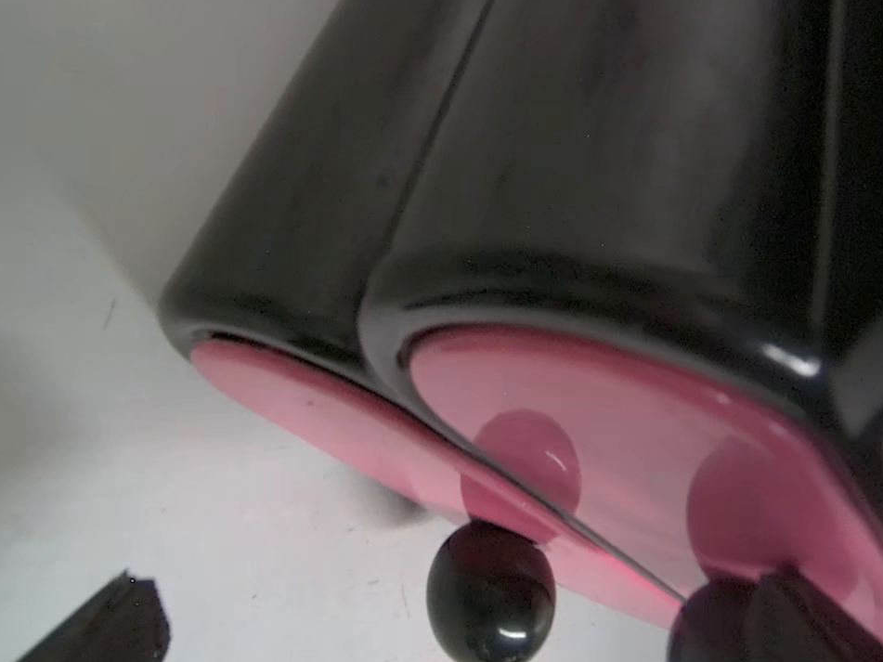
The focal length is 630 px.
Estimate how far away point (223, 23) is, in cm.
14.7
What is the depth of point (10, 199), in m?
0.113
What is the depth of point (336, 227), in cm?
9.2
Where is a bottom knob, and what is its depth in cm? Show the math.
Position in the image: (493, 594)
Opposite edges: (429, 575), (551, 626)
Apparent size = √((551 − 429)² + (626 − 575)²) = 132 px
Real size ≈ 2.8 cm
Depth = focal length × real size / apparent size = 630 × 2.8 / 132 = 13.4 cm
